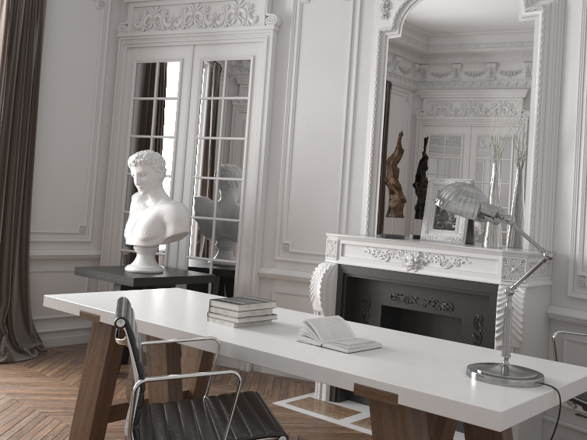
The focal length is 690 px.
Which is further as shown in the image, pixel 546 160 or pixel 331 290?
pixel 331 290

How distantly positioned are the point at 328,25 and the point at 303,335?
3.16 metres

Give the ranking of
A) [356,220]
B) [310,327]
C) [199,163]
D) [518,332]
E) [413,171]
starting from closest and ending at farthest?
[310,327]
[518,332]
[413,171]
[356,220]
[199,163]

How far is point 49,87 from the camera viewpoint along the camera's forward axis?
5797mm

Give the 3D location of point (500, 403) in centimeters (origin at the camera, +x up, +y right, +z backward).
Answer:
(-56, 64, -213)

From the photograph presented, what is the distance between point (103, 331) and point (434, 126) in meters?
2.58

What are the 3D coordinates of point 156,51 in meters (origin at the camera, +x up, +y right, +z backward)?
(1.47, -1.19, -5.98)

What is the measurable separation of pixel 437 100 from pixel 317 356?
2.64 metres

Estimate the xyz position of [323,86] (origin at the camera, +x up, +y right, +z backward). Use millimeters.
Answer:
(1045, 235, -5343)

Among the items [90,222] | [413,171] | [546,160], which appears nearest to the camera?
[546,160]

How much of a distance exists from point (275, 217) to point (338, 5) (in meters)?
1.74

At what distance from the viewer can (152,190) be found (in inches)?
205

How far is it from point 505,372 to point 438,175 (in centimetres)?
246

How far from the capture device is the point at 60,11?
5.81m

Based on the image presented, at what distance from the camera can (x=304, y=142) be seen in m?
5.41

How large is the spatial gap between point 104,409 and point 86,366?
0.77 ft

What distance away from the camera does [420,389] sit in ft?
7.33

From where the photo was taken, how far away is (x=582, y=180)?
4.03 metres

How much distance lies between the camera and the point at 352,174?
5.23 meters

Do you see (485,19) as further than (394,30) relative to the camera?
No

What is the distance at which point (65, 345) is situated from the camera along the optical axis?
6.05 metres

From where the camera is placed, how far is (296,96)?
5.44 m

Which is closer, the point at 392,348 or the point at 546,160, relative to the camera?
the point at 392,348
